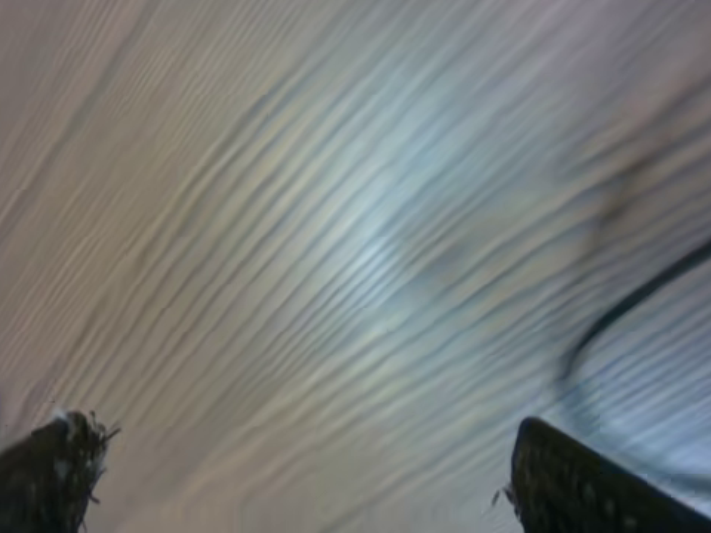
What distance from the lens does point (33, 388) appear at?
32.7cm

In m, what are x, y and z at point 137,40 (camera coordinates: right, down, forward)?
(-0.119, -0.124, 0.251)

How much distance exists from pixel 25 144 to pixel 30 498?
0.970 feet

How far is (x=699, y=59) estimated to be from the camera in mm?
187

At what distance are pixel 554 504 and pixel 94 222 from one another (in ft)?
0.939

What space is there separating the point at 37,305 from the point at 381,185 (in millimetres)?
253

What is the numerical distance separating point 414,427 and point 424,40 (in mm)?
184

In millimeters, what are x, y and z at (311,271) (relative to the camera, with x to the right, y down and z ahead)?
(-23, 3, 248)

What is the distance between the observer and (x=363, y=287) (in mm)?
241

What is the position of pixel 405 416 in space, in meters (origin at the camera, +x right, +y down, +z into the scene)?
(0.025, 0.077, 0.248)

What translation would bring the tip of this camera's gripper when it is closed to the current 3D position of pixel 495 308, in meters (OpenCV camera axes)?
(0.072, -0.015, 0.131)

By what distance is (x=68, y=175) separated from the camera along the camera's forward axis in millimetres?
282

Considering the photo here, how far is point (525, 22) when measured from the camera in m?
0.200

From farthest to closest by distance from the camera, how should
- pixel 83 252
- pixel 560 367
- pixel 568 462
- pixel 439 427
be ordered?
1. pixel 83 252
2. pixel 439 427
3. pixel 560 367
4. pixel 568 462

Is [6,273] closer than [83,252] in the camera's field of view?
No

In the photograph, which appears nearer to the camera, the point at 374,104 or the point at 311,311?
the point at 374,104

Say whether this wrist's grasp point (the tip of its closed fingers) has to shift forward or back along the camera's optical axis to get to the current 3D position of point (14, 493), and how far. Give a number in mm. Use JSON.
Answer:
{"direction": "back", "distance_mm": 31}

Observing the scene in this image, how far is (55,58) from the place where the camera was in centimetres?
26.9

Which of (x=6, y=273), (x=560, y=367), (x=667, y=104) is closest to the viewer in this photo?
(x=667, y=104)

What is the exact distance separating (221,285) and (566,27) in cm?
20.2

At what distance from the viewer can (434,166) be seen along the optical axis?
0.221m

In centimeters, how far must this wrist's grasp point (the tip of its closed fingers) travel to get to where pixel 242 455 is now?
21.3

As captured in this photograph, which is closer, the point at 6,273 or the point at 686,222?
the point at 686,222

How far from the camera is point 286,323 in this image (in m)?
0.258

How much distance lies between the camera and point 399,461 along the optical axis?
0.833 ft

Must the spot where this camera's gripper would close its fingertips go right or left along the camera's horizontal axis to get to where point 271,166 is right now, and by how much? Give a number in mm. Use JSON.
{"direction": "left", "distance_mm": 34}

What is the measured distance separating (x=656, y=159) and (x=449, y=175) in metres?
0.079
